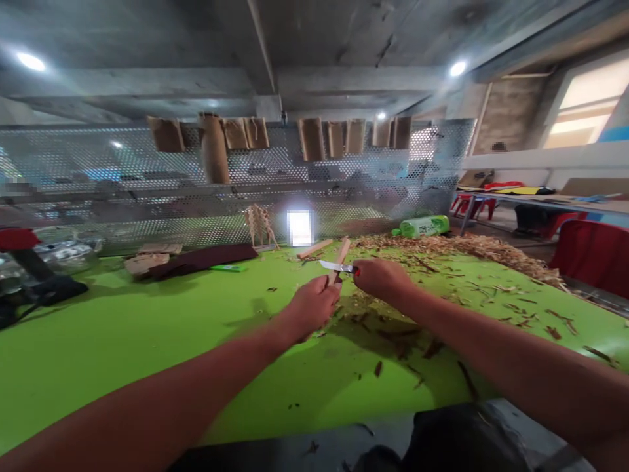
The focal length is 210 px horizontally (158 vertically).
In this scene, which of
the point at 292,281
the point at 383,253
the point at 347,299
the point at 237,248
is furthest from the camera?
the point at 237,248

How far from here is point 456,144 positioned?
2.293 ft

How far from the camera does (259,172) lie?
6101 millimetres

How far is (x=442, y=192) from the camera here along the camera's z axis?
76.8cm

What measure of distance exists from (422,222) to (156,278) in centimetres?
84.9

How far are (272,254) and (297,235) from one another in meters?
0.13

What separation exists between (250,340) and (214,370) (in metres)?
0.05

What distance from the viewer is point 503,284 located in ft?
1.45

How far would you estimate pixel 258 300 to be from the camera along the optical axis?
0.44 meters

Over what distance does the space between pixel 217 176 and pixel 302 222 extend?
31.8 cm

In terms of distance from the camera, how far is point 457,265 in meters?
0.55

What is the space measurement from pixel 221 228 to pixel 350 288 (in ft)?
3.64

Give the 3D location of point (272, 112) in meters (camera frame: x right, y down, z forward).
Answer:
(-0.790, -3.104, 4.044)

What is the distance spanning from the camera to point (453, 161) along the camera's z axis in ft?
2.36

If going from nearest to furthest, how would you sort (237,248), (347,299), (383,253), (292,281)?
1. (347,299)
2. (292,281)
3. (383,253)
4. (237,248)

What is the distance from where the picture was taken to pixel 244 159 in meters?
6.14

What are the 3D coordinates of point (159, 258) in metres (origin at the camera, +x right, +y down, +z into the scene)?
(-0.496, 0.097, 0.673)

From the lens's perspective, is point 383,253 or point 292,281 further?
point 383,253

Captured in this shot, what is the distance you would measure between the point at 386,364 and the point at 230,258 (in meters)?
0.55

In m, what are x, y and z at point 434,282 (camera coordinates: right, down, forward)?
(0.274, 0.142, 0.465)

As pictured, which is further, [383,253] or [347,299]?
[383,253]

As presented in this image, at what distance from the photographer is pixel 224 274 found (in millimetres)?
563
